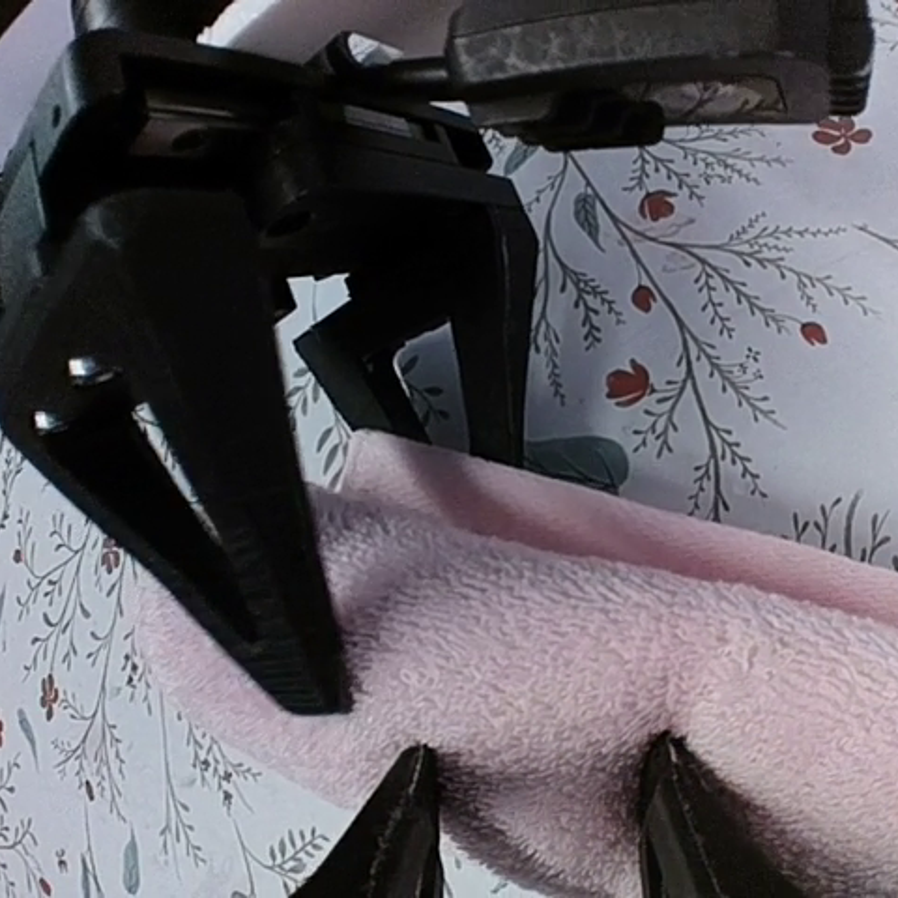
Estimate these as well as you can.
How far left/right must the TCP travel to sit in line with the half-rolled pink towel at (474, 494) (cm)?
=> Left by 1.2 cm
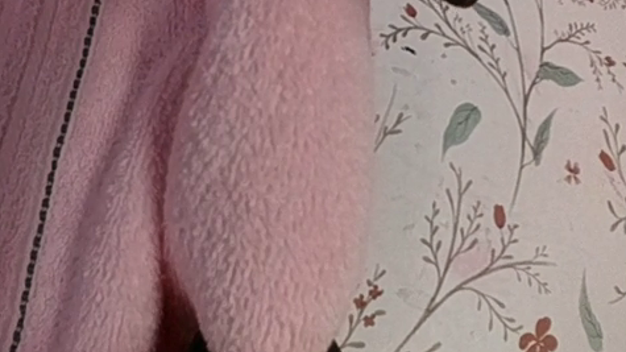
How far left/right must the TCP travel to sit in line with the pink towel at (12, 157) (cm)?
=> Left by 7.0 cm
